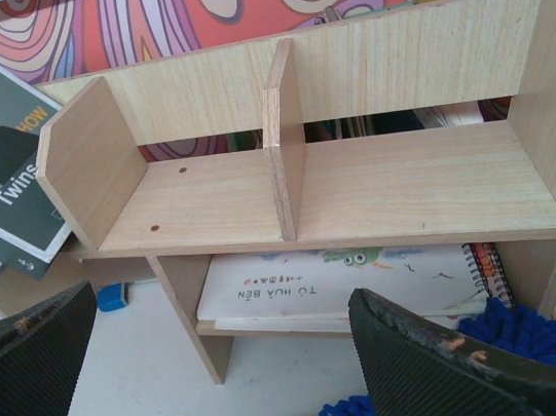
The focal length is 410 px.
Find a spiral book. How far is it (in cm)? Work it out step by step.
Pixel: (271, 289)
Opposite edges: (202, 296), (484, 282)
Span in the image = √((484 - 202)² + (296 - 282)²) = 282 px
Physical span ≈ 28.0 cm
Depth = focal length × physical span / span in the image = 410 × 28.0 / 282 = 40.7 cm
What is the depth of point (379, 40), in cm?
32.2
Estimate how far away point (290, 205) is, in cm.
29.1
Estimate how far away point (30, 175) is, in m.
0.37
